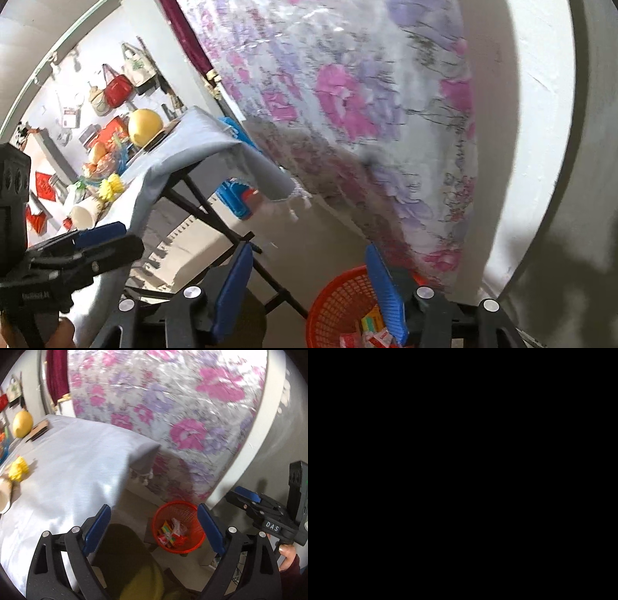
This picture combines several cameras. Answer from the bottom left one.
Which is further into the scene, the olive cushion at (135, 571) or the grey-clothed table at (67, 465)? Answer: The olive cushion, by depth.
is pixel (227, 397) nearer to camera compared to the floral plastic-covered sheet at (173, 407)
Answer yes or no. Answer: yes
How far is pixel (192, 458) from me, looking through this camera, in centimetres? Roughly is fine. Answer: It's 34 centimetres away.
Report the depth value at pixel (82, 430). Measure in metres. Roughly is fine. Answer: 0.22 metres from the camera.
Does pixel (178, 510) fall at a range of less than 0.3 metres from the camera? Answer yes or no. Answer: no
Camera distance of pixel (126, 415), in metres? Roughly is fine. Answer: About 0.38 metres.
